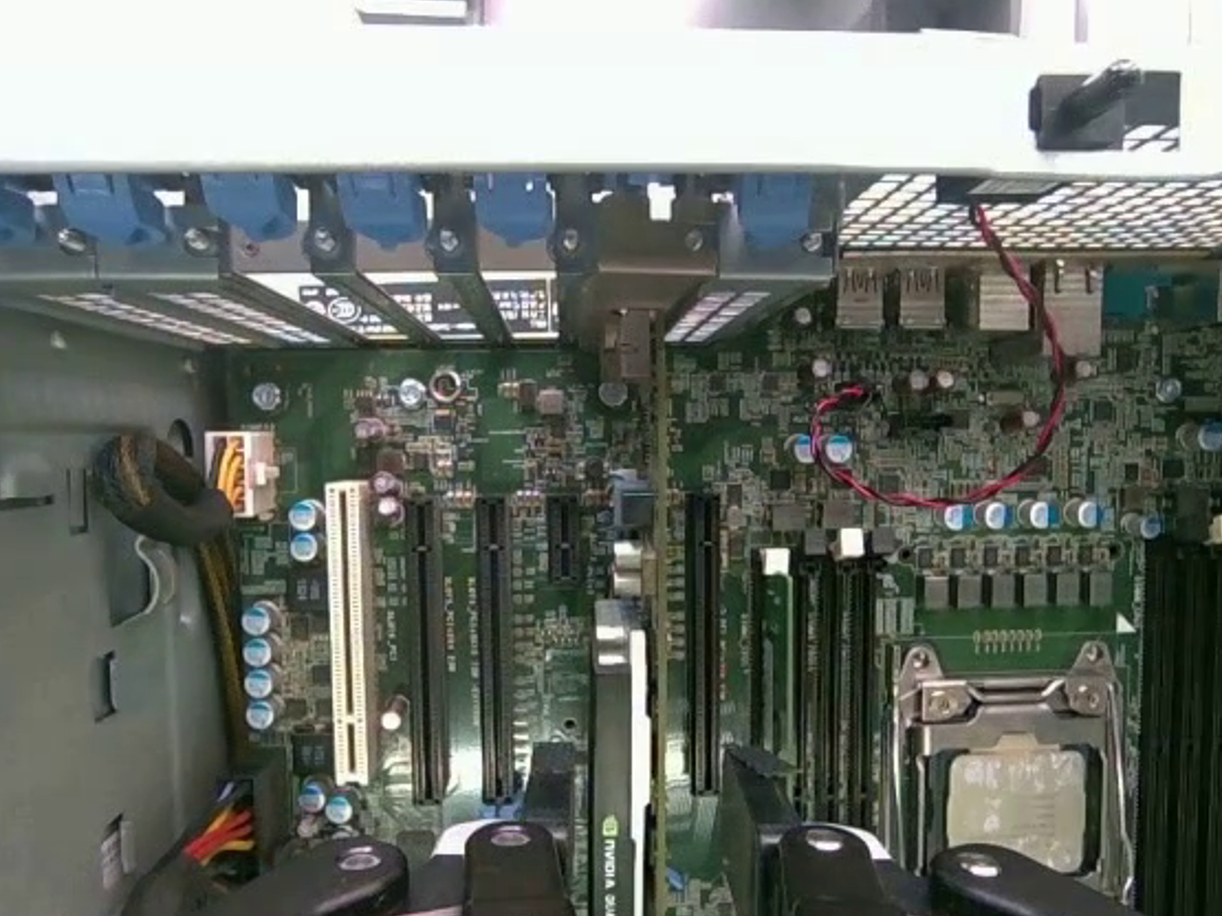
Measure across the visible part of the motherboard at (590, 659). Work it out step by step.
Actual size ≈ 27.3 cm
Opposite edges: (246, 684), (1149, 620)
Size in the image = √((1149 - 246)² + (684 - 620)²) = 905 px
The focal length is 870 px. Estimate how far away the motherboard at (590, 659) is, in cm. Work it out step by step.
Distance = focal length × actual size / size in the image = 870 × 27.3 / 905 = 26.2 cm
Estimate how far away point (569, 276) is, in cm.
14.7
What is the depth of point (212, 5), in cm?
26.2
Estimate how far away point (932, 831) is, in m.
0.263
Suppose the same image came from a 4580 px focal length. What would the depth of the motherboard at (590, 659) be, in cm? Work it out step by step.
Distance = focal length × actual size / size in the image = 4580 × 27.3 / 905 = 138.2 cm
